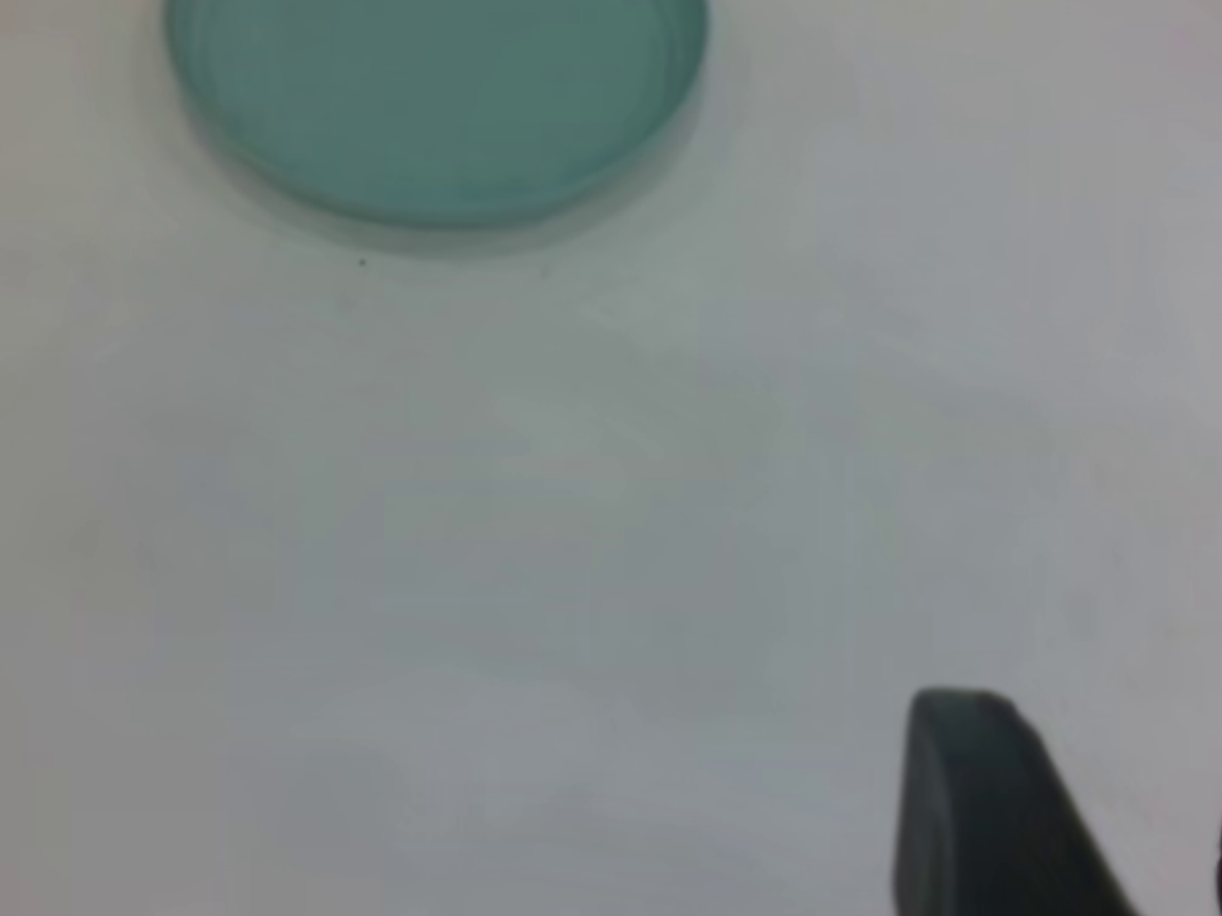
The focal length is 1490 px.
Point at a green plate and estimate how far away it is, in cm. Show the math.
Position in the image: (434, 25)
Opposite edges: (167, 28), (706, 28)
Apparent size = 706 - 167 = 539 px
Actual size ~ 20.4 cm
Distance = focal length * actual size / apparent size = 1490 * 20.4 / 539 = 56.4 cm
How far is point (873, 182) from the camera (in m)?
0.557
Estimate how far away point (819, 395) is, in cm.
50.7
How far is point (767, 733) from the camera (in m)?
0.444
